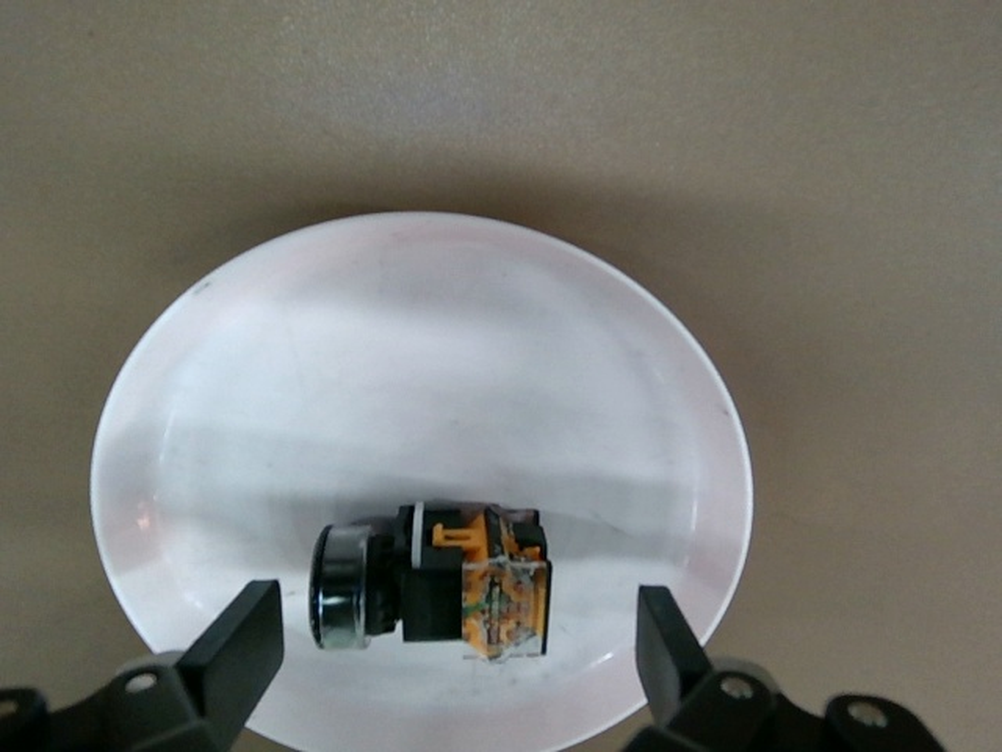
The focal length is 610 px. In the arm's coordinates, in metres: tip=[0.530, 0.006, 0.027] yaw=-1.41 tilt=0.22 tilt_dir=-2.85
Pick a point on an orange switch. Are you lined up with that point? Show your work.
Orange switch: at (440, 578)
Spot straight below the gripper: (465, 594)
Error right in the picture ≈ -0.006 m
Error up in the picture ≈ 0.005 m
Picture right, in the arm's axes = (cos(yaw), sin(yaw)) = (cos(-1.41), sin(-1.41)) = (0.160, -0.987)
Picture up, in the arm's axes = (-sin(yaw), cos(yaw)) = (0.987, 0.160)
Move = error right × picture right + error up × picture up = -0.006 × (0.160, -0.987) + 0.005 × (0.987, 0.160) = (0.004, 0.007) m
Target = tip + move = (0.530, 0.006) + (0.004, 0.007) = (0.534, 0.013) m
Length of the move = √(0.004² + 0.007²) = 0.008 m
Lined up (within 0.02 m)? 0.008 < 0.02, so yes
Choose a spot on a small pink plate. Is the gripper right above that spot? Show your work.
Small pink plate: at (425, 361)
Spot straight below the gripper: (465, 594)
Error right in the picture ≈ -0.010 m
Error up in the picture ≈ 0.058 m
Picture right, in the arm's axes = (cos(yaw), sin(yaw)) = (cos(-1.41), sin(-1.41)) = (0.160, -0.987)
Picture up, in the arm's axes = (-sin(yaw), cos(yaw)) = (0.987, 0.160)
Move = error right × picture right + error up × picture up = -0.010 × (0.160, -0.987) + 0.058 × (0.987, 0.160) = (0.056, 0.019) m
Target = tip + move = (0.530, 0.006) + (0.056, 0.019) = (0.586, 0.025) m
Length of the move = √(0.056² + 0.019²) = 0.059 m
Lined up (within 0.02 m)? 0.059 ≥ 0.02, so no
